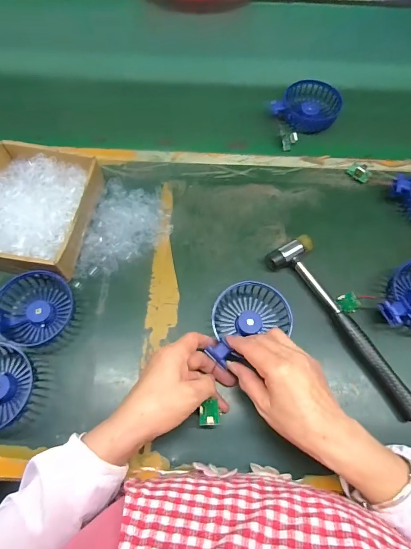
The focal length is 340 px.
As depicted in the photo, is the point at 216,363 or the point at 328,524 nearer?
the point at 328,524

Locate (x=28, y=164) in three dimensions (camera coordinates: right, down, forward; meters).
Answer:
(-0.237, -0.147, 0.452)

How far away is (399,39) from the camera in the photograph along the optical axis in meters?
0.660

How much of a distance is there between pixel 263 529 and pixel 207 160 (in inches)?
17.59

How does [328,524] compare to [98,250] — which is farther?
[98,250]

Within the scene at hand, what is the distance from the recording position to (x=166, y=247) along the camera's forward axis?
456 mm

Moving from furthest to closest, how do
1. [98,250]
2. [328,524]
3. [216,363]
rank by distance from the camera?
[98,250] → [216,363] → [328,524]

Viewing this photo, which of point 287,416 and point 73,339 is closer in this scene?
point 287,416

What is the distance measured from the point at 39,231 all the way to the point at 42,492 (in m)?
0.269

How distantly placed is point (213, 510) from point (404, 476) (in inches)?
6.65

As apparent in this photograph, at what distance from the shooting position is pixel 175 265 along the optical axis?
1.471ft

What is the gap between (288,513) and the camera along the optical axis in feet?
0.860

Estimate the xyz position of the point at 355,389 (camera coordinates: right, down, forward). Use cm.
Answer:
(17.1, 13.2, 39.6)

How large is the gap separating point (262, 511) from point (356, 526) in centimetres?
6.8

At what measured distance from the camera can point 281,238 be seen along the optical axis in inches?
18.54

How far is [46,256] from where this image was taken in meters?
0.396

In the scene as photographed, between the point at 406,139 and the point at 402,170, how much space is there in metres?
0.176

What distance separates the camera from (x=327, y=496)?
0.286 meters

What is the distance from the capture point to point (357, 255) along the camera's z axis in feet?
1.516

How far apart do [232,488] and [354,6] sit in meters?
0.834

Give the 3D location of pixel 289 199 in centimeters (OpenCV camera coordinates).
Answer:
(11.6, -10.5, 48.3)

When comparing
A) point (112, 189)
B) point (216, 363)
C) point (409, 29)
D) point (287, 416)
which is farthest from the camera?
point (409, 29)

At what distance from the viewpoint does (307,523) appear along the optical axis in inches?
10.02
